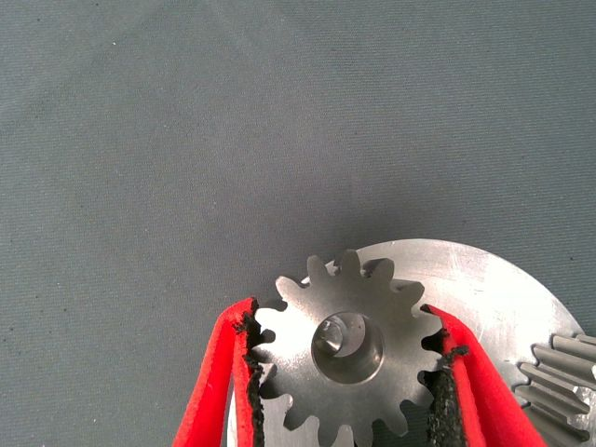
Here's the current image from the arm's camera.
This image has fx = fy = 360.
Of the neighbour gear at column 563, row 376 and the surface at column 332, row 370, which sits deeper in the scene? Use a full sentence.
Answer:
Of the neighbour gear at column 563, row 376 and the surface at column 332, row 370, the more distant from the viewpoint is the neighbour gear at column 563, row 376.
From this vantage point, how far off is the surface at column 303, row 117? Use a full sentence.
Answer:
The surface at column 303, row 117 lies at roughly 14.2 centimetres from the camera.
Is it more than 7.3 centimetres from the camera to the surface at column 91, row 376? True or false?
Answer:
True.
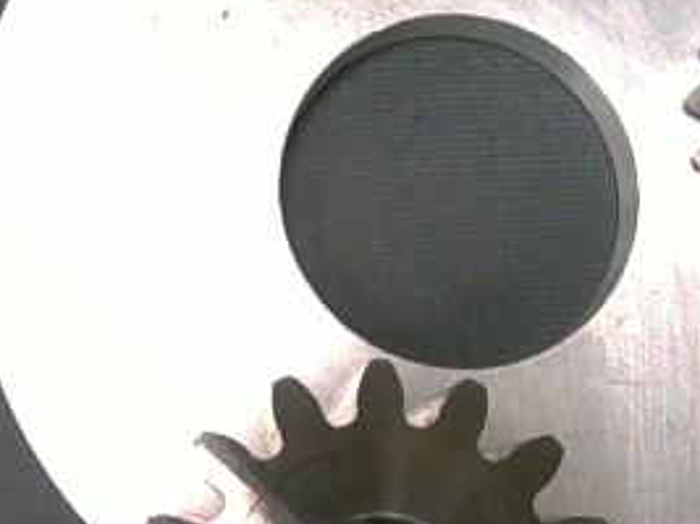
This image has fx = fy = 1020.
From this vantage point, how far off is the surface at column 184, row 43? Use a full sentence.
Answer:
The surface at column 184, row 43 lies at roughly 14.2 centimetres from the camera.
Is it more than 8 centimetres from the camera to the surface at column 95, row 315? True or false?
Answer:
True.
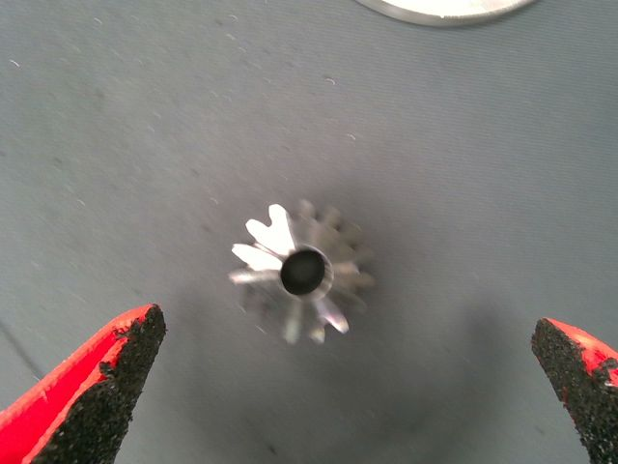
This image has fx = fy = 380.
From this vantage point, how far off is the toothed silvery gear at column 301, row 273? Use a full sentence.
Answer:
The toothed silvery gear at column 301, row 273 lies at roughly 10.7 centimetres from the camera.
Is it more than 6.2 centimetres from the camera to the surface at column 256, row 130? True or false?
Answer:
True.
